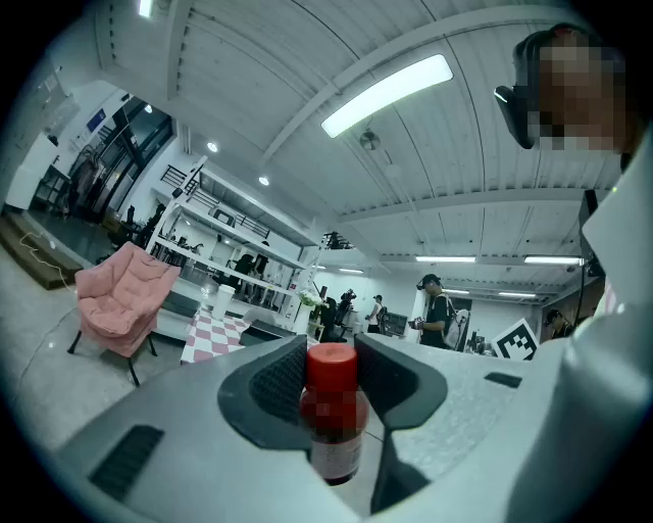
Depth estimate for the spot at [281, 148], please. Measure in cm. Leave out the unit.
199.4
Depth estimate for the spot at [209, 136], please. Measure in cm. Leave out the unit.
165.1
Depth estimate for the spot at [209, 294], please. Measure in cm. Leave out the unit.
157.1
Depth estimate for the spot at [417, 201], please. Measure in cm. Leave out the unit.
212.8
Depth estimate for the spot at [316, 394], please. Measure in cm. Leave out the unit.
7.8
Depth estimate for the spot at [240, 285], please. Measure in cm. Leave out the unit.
291.9
